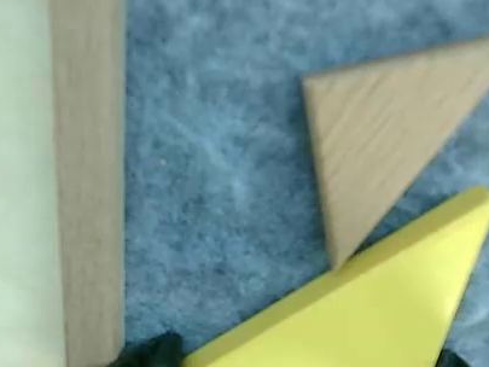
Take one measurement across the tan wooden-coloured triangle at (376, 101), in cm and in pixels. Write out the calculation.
Actual size ≈ 2.1 cm
Endpoints: (337, 68), (437, 152)
Size in the image = √((437 - 337)² + (152 - 68)²) = 131 px
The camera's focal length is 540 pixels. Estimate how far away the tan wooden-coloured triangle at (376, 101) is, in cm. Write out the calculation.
Depth = focal length × actual size / size in the image = 540 × 2.1 / 131 = 8.7 cm
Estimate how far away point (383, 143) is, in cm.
8.6
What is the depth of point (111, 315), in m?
0.100
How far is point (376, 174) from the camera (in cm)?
8.8
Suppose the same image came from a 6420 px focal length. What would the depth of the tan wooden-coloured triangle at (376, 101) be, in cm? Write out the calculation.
Depth = focal length × actual size / size in the image = 6420 × 2.1 / 131 = 102.9 cm
